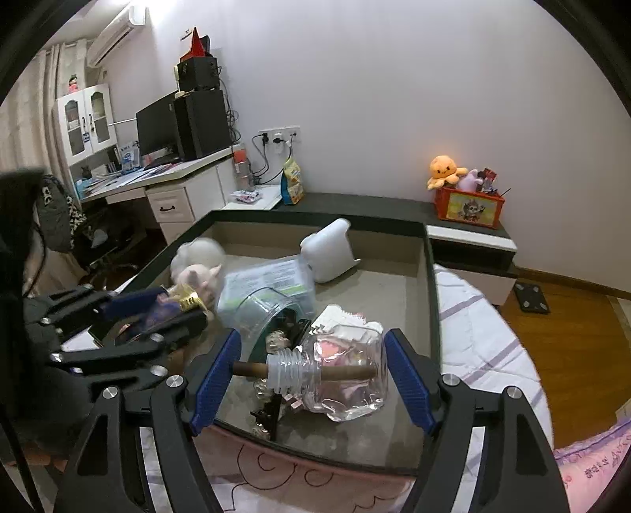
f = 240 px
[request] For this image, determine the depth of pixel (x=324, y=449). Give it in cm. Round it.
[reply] 13 centimetres
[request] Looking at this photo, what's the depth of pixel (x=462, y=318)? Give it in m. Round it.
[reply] 0.20 metres
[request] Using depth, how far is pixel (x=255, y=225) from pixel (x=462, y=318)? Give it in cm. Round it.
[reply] 26 centimetres
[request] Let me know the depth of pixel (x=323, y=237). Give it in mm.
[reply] 234 millimetres
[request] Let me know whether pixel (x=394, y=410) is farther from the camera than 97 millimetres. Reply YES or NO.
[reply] YES
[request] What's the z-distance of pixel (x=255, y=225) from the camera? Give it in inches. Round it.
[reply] 12 inches
